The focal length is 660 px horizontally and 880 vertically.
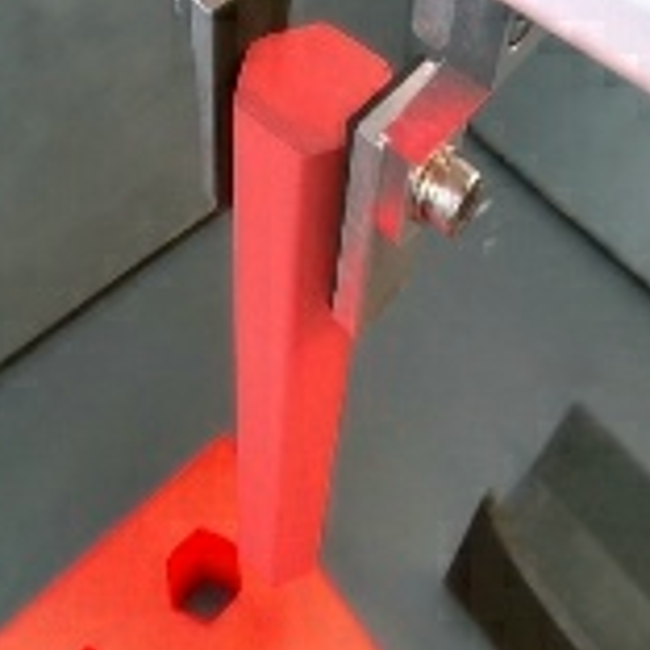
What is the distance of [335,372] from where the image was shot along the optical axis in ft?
0.595

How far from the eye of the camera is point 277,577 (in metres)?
0.246

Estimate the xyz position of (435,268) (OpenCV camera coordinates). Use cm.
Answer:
(7.7, -2.9, 47.2)

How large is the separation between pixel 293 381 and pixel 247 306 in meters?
0.019

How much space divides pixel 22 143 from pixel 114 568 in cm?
21.7

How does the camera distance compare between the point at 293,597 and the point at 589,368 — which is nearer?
the point at 293,597

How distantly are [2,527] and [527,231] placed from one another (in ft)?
1.269

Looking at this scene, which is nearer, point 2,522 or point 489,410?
point 2,522

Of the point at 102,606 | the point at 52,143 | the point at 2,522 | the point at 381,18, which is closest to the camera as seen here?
the point at 102,606

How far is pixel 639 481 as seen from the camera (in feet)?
1.194

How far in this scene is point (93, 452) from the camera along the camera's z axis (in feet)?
1.232

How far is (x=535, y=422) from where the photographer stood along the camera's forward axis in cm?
41.8

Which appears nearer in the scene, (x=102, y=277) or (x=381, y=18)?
(x=102, y=277)

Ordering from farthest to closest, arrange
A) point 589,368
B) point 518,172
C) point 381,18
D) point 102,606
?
point 381,18 → point 518,172 → point 589,368 → point 102,606

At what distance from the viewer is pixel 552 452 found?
0.387 meters

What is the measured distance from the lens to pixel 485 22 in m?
0.110

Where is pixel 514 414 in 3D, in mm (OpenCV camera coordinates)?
(117, 42, 419)

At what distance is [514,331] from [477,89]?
0.345 meters

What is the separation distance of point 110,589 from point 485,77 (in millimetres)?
247

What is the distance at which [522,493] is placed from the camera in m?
0.385

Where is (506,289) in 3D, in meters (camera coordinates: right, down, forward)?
(0.124, -0.018, 0.468)

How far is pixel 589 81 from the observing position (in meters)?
0.516

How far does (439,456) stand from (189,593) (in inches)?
6.33
